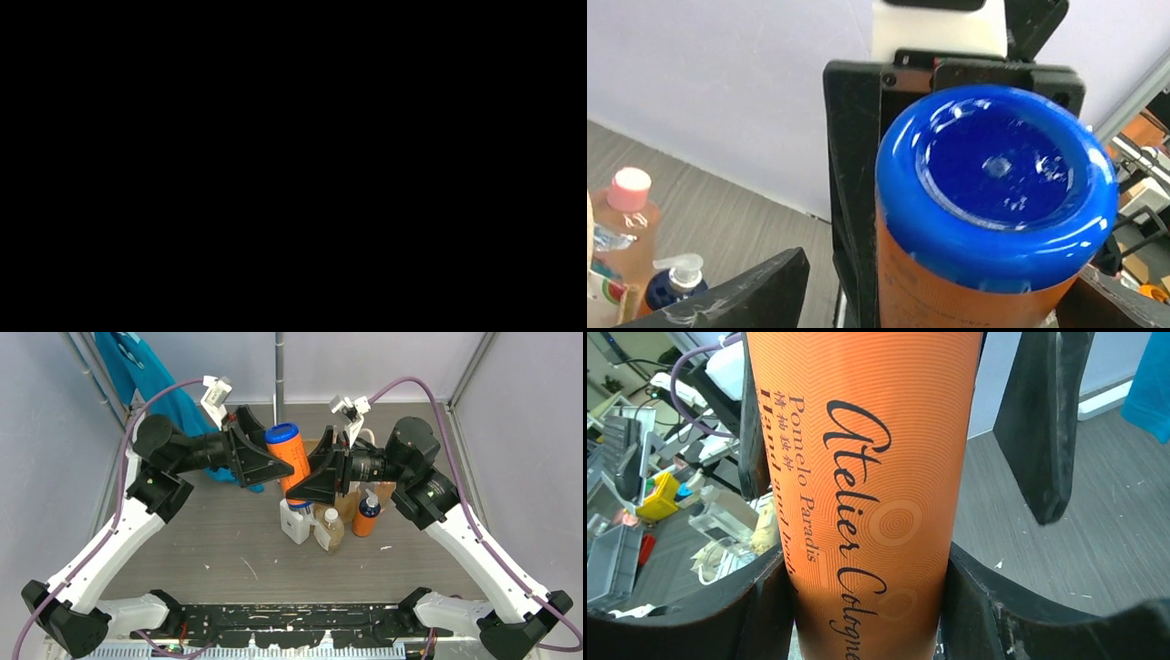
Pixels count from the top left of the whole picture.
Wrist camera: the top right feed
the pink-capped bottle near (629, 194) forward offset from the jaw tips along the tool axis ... 0.18 m
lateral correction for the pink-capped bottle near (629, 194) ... 0.28 m to the left
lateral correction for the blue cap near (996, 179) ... right
